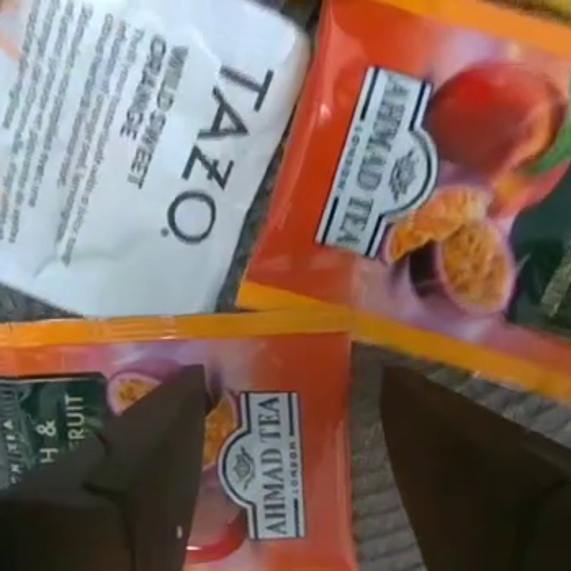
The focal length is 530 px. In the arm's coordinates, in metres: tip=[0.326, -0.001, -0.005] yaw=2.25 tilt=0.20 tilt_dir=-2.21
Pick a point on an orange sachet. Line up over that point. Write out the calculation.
Orange sachet: pixel (220, 450)
Where the gripper would land: (300, 388)
Error right in the image ≈ -0.016 m
Error up in the image ≈ -0.014 m
Image right, in the arm's axes = (cos(yaw), sin(yaw)) = (cos(2.25), sin(2.25)) = (-0.628, 0.778)
Image up, in the arm's axes = (-sin(yaw), cos(yaw)) = (-0.778, -0.628)
Move = error right · image right + error up · image up = -0.016 · (-0.628, 0.778) + (-0.014) · (-0.778, -0.628) = (0.021, -0.004) m
Goal = tip + move = (0.326, -0.001) + (0.021, -0.004) = (0.347, -0.005) m
Distance to move = √(0.021² + (-0.004)²) = 0.021 m
Already lined up (within 0.02 m)? 0.021 ≥ 0.02, so no
